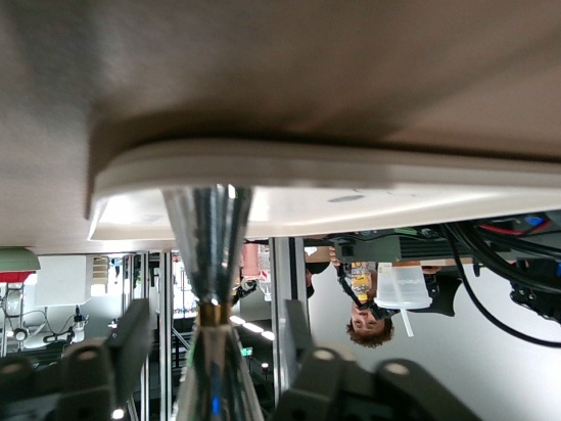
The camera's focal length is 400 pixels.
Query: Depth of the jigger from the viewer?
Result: 13.6cm
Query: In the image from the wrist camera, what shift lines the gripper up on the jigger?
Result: 0.0cm left; 5.4cm up
